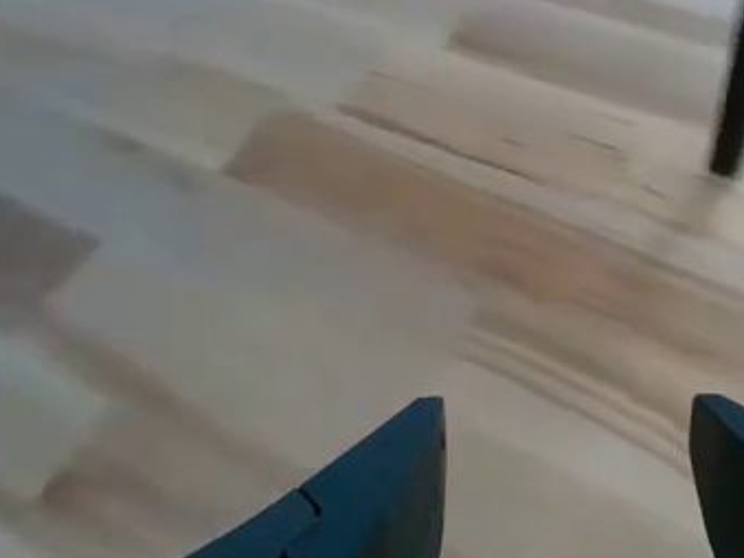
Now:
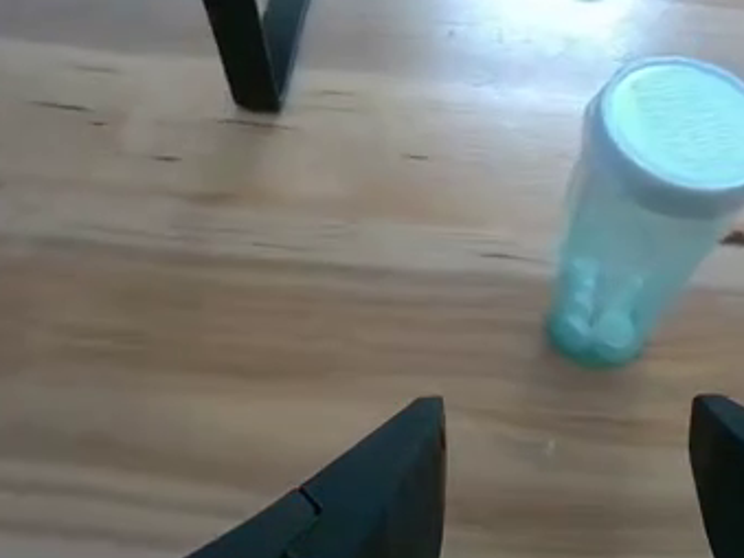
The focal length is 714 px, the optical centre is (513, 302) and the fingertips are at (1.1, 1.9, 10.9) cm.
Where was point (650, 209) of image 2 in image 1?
out of view
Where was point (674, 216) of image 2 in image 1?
out of view
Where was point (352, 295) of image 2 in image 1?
out of view
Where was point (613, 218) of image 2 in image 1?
out of view
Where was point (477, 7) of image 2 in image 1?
out of view
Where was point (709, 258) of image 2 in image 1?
out of view
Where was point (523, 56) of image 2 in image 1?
out of view
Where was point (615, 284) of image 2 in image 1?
out of view
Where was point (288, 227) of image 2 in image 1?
[724, 260]
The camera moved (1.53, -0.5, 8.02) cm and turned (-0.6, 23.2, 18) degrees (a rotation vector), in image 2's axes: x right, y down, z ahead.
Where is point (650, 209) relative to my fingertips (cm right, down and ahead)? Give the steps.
Match in image 1: out of view, so can't triangulate
Estimated depth ≈ 10.2 cm
Right of the camera = (x − centre x) × depth ÷ focal length = (650 − 513) × 10.2 ÷ 714 = 2.0 cm
Down from the camera = (y − centre y) × depth ÷ focal length = (209 − 302) × 10.2 ÷ 714 = -1.3 cm
From the fingertips = (right, down, depth) − fingertips = (2.0, -1.3, 10.2) − (1.1, 1.9, 10.9) = (0.9, -3.2, -0.7) cm
Would the fingertips close on that exact spot? no
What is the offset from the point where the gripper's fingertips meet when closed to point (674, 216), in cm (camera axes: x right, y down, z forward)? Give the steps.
Match in image 1: out of view, so can't triangulate
Estimated depth ≈ 10.1 cm
Right of the camera = (x − centre x) × depth ÷ focal length = (674 − 513) × 10.1 ÷ 714 = 2.3 cm
Down from the camera = (y − centre y) × depth ÷ focal length = (216 − 302) × 10.1 ÷ 714 = -1.2 cm
From the fingertips = (right, down, depth) − fingertips = (2.3, -1.2, 10.1) − (1.1, 1.9, 10.9) = (1.2, -3.1, -0.8) cm
Would the fingertips close on that exact spot? no
